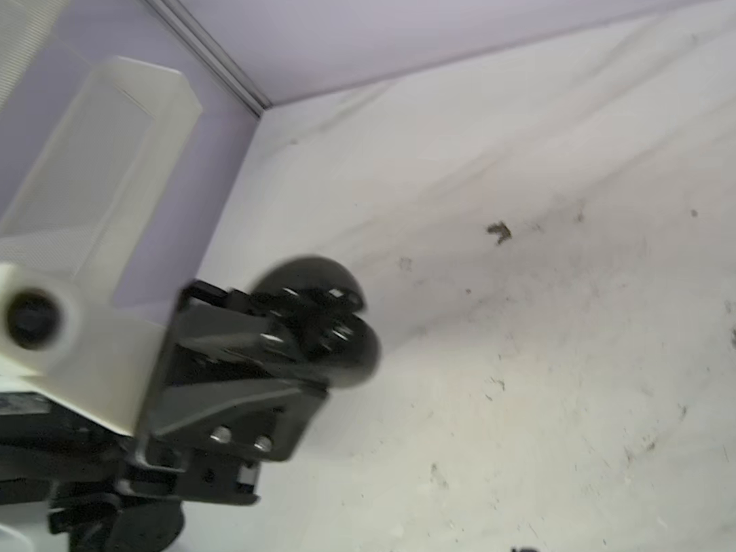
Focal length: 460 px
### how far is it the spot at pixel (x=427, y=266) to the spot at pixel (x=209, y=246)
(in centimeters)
43.7

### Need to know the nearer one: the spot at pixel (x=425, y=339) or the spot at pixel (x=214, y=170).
spot at pixel (x=425, y=339)

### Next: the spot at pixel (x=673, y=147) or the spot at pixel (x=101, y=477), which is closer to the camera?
spot at pixel (x=101, y=477)

